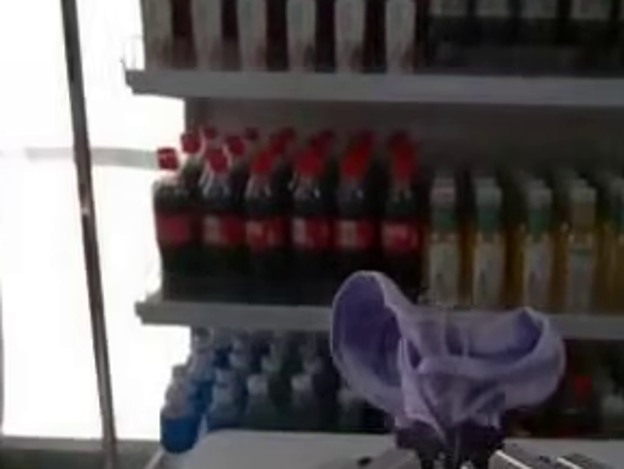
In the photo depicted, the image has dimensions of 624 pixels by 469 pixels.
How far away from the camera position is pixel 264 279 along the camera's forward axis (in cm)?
115.4

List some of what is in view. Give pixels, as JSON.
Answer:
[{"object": "pinched cloth", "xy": [435, 359]}]

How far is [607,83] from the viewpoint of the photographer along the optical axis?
1.003 metres

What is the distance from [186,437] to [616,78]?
2.903 feet

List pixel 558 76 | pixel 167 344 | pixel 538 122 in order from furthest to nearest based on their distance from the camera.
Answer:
pixel 167 344 → pixel 538 122 → pixel 558 76

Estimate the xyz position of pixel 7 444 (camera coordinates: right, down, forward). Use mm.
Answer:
(-797, 556, 1976)

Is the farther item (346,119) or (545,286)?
(346,119)

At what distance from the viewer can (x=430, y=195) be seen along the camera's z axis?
109.5cm

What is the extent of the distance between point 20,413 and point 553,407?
4.841 feet

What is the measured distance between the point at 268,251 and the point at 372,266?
164 mm

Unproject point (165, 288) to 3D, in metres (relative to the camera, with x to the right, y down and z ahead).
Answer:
(-0.232, 0.088, 1.186)

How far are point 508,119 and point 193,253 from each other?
2.121ft

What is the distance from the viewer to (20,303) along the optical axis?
6.291 ft

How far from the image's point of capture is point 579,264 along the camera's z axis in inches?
41.79

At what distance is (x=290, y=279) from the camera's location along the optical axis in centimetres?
115.2

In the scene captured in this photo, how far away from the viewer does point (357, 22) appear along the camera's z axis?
1067 millimetres

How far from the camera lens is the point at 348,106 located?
137.5 cm

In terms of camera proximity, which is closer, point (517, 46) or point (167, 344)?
point (517, 46)
